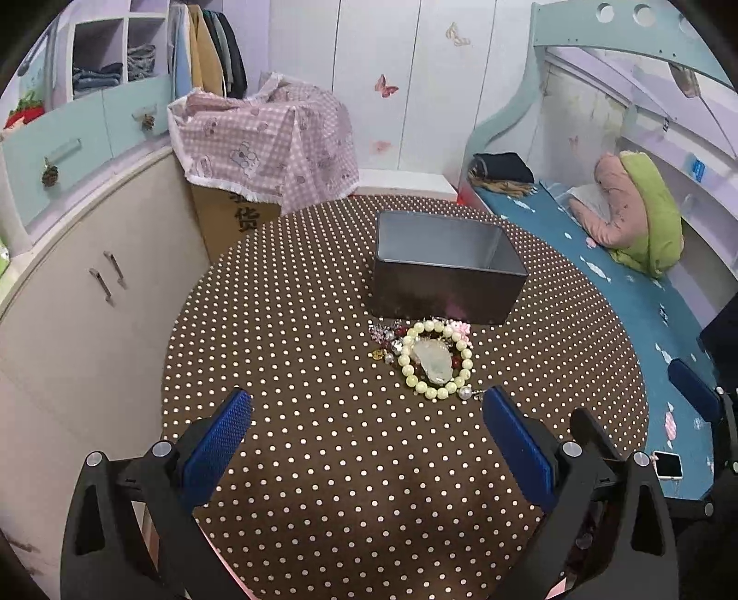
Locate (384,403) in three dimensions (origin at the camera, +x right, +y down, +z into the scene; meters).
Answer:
(0.011, 0.075, 0.221)

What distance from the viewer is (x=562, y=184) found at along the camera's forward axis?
1435mm

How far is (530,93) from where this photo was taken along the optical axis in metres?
1.094

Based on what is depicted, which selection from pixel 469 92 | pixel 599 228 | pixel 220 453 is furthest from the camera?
pixel 469 92

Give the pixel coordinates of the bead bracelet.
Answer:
(436, 359)

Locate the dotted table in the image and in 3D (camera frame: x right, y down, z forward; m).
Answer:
[299,462], at (-0.051, 0.111, 0.181)

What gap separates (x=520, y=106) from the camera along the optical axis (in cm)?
117.4

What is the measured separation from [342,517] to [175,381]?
0.611 feet

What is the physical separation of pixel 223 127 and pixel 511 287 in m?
0.930

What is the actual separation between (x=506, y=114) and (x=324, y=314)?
1.691 metres

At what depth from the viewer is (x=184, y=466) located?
0.058 m

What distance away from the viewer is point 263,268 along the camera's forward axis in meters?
0.331

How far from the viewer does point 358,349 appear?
257mm

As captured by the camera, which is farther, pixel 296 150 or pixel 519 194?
pixel 519 194

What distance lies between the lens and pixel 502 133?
4.338ft

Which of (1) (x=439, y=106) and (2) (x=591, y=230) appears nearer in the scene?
(2) (x=591, y=230)

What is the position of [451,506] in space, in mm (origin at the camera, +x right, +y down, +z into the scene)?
(57, 140, 162)

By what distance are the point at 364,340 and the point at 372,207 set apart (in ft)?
0.904

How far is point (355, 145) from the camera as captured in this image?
1.437m
